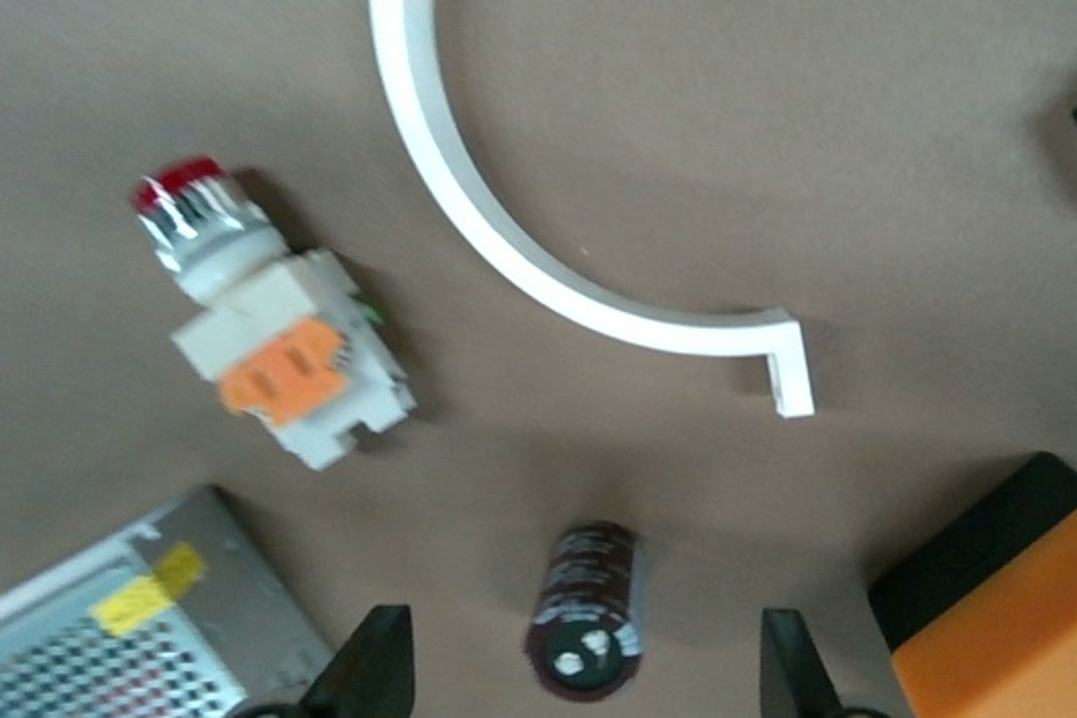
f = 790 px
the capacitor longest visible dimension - 5.0 cm.
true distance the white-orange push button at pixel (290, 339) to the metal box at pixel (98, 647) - 10.2 cm.
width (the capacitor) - 2.6 cm.
